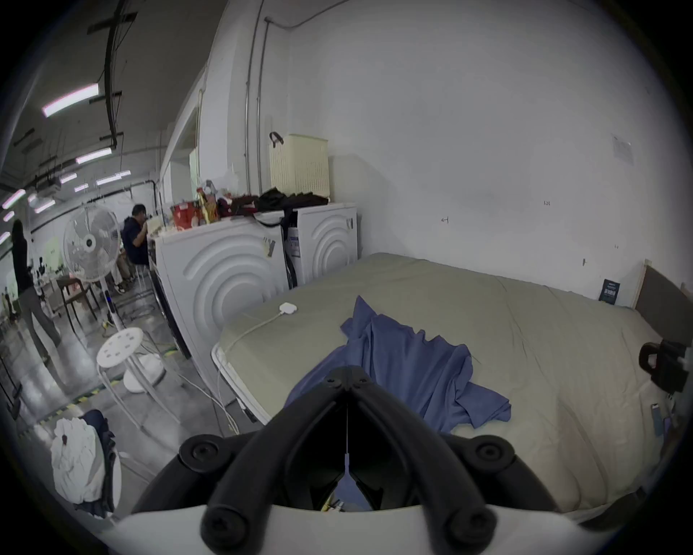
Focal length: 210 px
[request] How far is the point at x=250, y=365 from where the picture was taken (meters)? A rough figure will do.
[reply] ~0.48 meters
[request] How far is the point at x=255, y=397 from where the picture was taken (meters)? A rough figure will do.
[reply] ~0.41 meters
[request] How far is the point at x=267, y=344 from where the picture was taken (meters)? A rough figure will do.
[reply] ~0.54 meters
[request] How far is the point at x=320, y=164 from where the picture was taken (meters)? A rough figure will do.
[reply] ~1.33 meters
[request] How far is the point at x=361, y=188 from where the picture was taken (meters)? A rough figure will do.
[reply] ~1.46 meters
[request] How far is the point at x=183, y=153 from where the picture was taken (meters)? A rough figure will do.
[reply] ~2.83 meters
